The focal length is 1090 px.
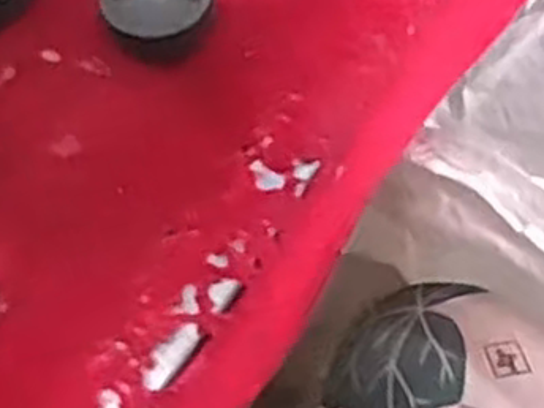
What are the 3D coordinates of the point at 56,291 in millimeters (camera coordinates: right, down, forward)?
(-57, 23, 290)

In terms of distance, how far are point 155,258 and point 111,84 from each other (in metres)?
0.061

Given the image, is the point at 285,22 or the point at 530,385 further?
the point at 530,385

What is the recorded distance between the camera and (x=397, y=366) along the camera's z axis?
421mm

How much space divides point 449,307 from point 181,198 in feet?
0.552

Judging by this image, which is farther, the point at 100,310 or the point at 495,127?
the point at 495,127

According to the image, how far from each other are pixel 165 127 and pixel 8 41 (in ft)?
0.195

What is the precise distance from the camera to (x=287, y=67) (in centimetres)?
31.3

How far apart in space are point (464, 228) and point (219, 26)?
0.133 m

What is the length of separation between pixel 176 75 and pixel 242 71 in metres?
0.020

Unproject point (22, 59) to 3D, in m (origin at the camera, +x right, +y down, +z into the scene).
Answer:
(-0.075, -0.044, 0.328)

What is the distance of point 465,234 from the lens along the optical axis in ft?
1.331

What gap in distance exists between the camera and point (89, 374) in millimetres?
275

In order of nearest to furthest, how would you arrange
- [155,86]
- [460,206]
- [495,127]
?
[155,86] → [460,206] → [495,127]

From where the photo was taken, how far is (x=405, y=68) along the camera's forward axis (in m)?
0.322

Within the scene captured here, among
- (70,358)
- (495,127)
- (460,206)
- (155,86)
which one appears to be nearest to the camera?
(70,358)

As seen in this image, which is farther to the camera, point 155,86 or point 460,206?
point 460,206

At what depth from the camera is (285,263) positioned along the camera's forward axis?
11.82 inches

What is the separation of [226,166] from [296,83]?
1.24 inches

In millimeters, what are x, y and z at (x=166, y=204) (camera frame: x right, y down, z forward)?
(-29, 0, 299)

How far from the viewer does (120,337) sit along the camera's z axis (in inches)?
11.00

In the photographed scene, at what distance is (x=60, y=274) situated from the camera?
293 mm

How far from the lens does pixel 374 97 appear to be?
0.315 m
